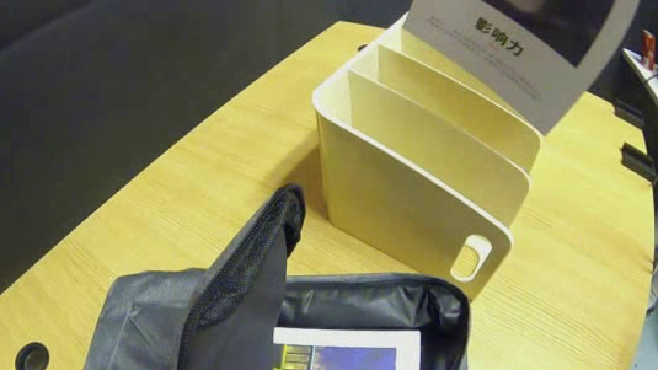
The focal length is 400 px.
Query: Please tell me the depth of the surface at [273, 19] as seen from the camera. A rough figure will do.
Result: The camera is 27 inches from the surface at [273, 19].
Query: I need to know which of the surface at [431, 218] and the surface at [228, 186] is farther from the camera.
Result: The more distant is the surface at [228, 186].
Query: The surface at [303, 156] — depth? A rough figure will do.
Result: The surface at [303, 156] sits about 23 inches away.
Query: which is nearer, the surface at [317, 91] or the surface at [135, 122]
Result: The surface at [317, 91] is nearer.
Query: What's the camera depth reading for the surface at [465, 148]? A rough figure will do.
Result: 16 inches, roughly.
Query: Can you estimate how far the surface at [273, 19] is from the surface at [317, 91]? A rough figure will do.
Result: They're about 16 inches apart.
